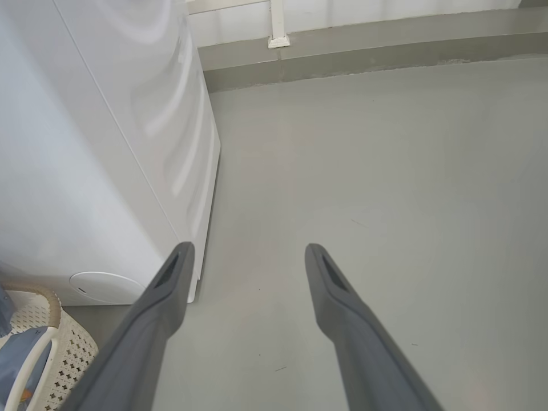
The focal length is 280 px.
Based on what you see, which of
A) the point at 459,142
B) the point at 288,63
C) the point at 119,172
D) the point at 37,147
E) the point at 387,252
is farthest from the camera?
the point at 288,63

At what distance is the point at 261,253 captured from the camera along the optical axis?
0.49 meters

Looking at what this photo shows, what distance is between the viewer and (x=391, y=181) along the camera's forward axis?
1.920 feet

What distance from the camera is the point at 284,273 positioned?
46.4 centimetres

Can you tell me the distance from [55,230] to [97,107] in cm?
14.9

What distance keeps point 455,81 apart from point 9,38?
38.53 inches

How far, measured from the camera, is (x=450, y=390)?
345 millimetres

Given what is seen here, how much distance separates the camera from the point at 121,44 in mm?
252

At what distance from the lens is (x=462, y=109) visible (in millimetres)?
732

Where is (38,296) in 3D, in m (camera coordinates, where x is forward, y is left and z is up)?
(0.322, 0.296, -0.116)

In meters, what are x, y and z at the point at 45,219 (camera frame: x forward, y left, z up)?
(0.257, 0.227, -0.014)

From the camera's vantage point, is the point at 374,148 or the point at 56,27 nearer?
the point at 56,27

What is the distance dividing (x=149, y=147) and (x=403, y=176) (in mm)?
487

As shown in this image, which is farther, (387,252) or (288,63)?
(288,63)

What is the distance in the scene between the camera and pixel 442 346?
0.38 meters

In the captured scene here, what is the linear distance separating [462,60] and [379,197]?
66.0 cm

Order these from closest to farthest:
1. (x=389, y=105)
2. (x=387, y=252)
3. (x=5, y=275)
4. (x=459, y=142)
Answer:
(x=5, y=275), (x=387, y=252), (x=459, y=142), (x=389, y=105)

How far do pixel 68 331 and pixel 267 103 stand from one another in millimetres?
751

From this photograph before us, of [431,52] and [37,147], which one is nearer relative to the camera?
[37,147]

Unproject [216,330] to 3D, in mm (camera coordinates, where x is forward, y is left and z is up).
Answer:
(408, 84, -181)

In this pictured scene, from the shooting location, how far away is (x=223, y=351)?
0.39m

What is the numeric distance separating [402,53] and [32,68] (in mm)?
977

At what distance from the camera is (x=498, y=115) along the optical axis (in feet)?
2.30
